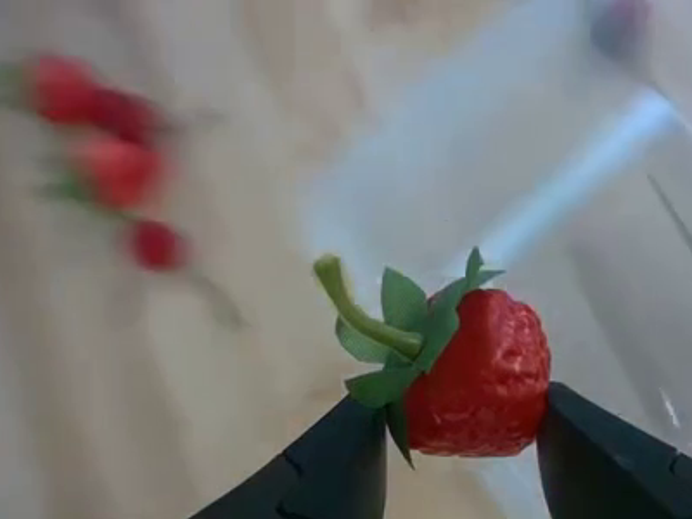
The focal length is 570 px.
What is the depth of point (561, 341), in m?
0.221
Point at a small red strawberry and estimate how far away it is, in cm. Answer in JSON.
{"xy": [118, 165], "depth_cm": 25.0}
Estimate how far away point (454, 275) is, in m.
0.232
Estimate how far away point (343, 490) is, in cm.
6.5
